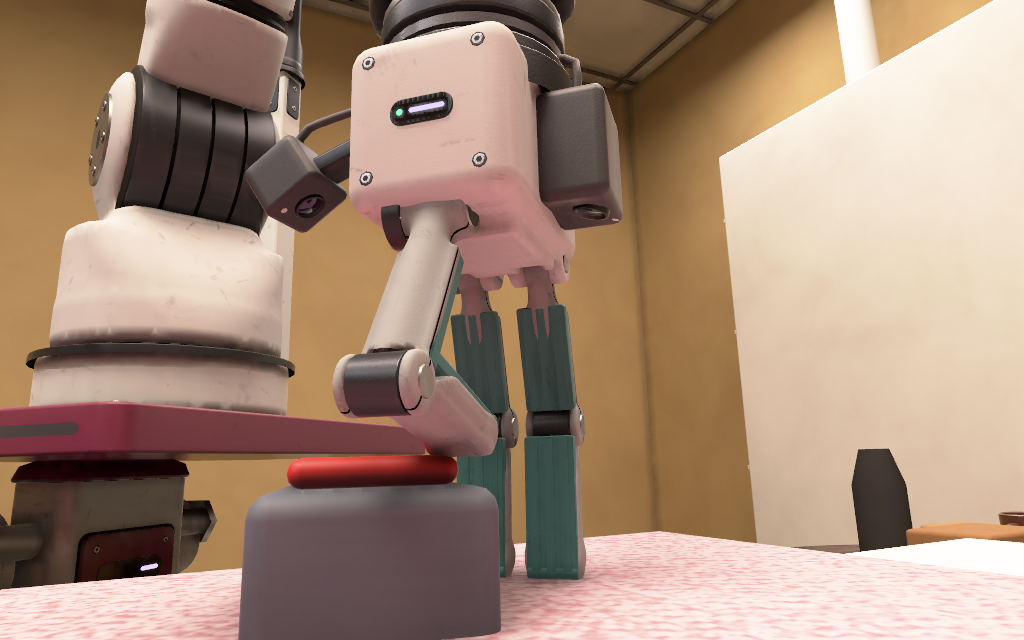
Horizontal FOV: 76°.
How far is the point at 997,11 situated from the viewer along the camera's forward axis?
5.155 ft

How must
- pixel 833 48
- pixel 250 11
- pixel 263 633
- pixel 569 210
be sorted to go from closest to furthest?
pixel 263 633, pixel 569 210, pixel 250 11, pixel 833 48

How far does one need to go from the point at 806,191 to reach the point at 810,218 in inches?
3.47

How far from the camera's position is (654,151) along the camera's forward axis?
327.0 cm

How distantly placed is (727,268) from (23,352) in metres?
2.57

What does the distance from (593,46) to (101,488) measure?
309.2 centimetres

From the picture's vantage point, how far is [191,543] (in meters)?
0.54

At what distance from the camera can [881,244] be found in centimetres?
179.2

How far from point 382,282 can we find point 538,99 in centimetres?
254.8

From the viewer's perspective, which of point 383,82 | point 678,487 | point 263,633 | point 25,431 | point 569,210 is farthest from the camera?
point 678,487

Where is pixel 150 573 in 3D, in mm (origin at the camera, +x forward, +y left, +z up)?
(466, 255, -179)

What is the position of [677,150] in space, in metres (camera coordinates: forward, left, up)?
(3.114, -0.780, 0.799)

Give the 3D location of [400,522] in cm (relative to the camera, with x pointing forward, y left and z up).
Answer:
(15.5, 2.6, -4.7)

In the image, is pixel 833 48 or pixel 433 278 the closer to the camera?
pixel 433 278

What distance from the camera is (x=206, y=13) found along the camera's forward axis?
0.44 m

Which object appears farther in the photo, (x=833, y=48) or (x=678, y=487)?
(x=678, y=487)

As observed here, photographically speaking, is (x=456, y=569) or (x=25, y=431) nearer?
(x=456, y=569)

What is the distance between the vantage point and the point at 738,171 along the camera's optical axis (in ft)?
7.49

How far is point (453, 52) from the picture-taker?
0.18m

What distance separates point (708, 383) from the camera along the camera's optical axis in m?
2.82

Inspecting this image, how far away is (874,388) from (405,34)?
6.201ft

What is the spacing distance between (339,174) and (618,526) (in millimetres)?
2945

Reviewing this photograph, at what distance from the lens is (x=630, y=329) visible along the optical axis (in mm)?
3216
